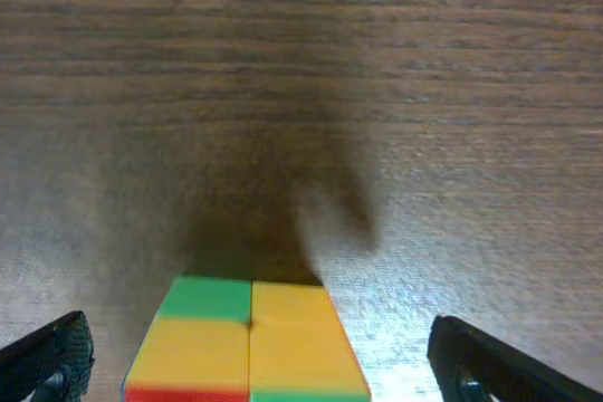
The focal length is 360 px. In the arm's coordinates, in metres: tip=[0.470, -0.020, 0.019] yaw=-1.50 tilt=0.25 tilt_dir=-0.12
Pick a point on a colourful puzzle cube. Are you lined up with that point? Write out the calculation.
Colourful puzzle cube: at (247, 340)
Going straight down, the gripper lands at: (264, 332)
Gap right in the image: about -0.004 m
Gap up in the image: about 0.003 m
Image right, in the arm's axes = (cos(yaw), sin(yaw)) = (cos(-1.50), sin(-1.50)) = (0.071, -0.997)
Image up, in the arm's axes = (-sin(yaw), cos(yaw)) = (0.997, 0.071)
Move = gap right * image right + gap up * image up = -0.004 * (0.071, -0.997) + 0.003 * (0.997, 0.071) = (0.003, 0.004) m
New position = tip + move = (0.470, -0.020) + (0.003, 0.004) = (0.473, -0.016) m
Length of the move = sqrt(0.003^2 + 0.004^2) = 0.005 m
Lined up (within 0.02 m)? 0.005 < 0.02, so yes
